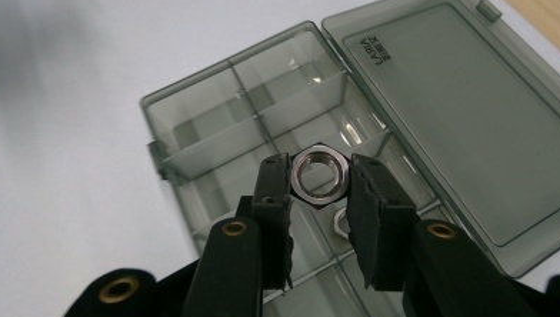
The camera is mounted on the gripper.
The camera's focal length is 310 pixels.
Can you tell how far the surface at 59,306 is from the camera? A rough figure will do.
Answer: 0.21 m.
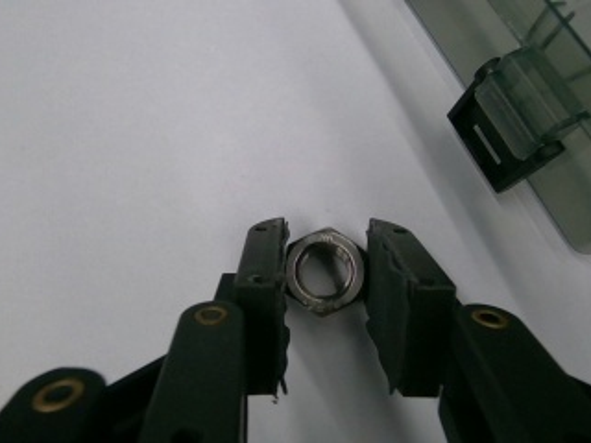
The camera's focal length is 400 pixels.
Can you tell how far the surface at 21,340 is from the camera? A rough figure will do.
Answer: 0.11 m.
